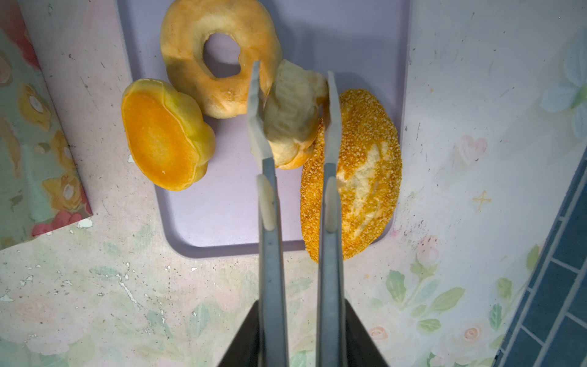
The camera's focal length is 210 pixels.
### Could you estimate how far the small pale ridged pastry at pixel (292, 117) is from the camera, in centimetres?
Approximately 14.5 cm.

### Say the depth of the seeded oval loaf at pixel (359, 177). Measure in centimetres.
18.0 cm from the camera.

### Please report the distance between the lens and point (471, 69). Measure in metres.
Depth: 0.227 m.

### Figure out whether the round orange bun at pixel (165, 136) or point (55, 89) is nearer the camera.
The round orange bun at pixel (165, 136) is nearer the lens.

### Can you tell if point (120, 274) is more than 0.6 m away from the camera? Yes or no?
No

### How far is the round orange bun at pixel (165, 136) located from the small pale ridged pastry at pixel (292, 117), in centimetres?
Straight line: 10.8 cm.

